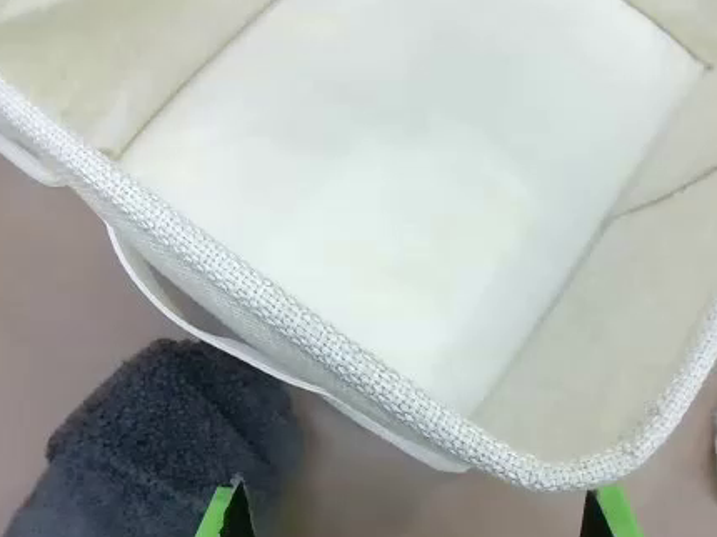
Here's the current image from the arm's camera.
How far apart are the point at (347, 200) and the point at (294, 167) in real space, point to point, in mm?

About 29 millimeters apart.

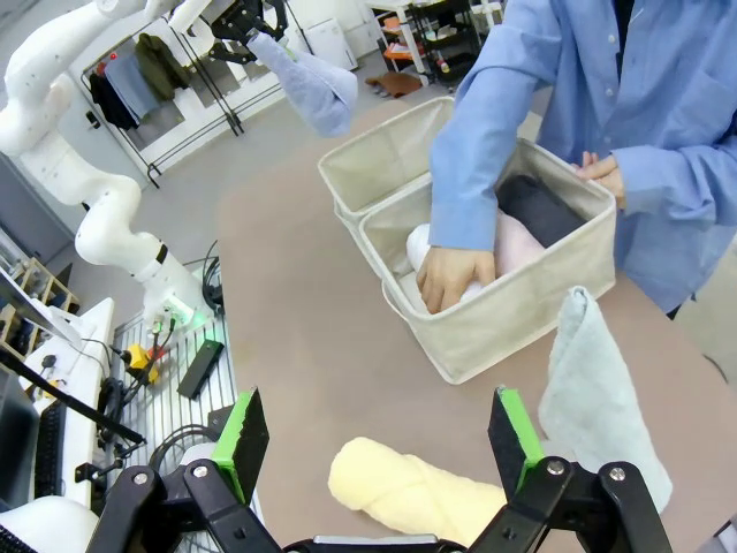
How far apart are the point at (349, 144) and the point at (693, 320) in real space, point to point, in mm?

About 1438 millimeters apart.

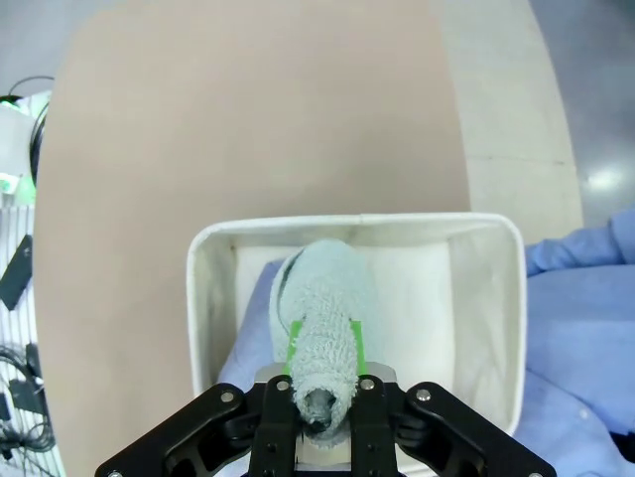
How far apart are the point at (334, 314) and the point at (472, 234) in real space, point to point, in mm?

About 255 millimeters apart.

